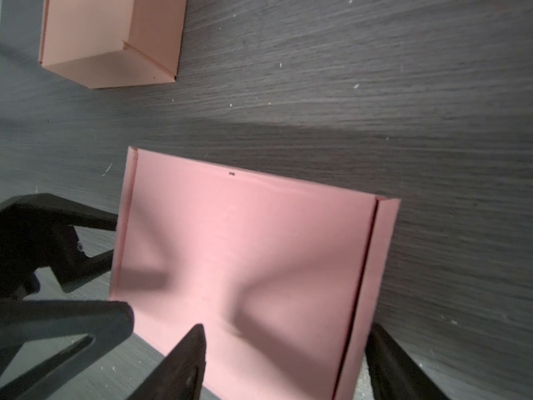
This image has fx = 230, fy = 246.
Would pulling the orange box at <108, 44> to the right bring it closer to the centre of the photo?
yes
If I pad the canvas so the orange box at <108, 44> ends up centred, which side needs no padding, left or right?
right
